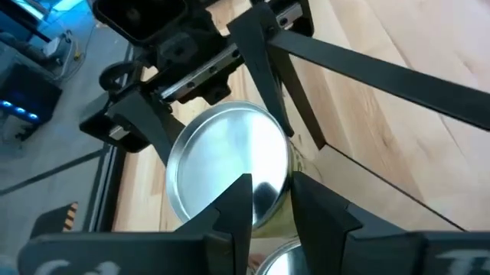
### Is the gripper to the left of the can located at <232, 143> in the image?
No.

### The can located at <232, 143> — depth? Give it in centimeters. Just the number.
12.8

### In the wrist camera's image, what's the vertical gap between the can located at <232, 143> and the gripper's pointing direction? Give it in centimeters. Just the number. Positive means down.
-1.0

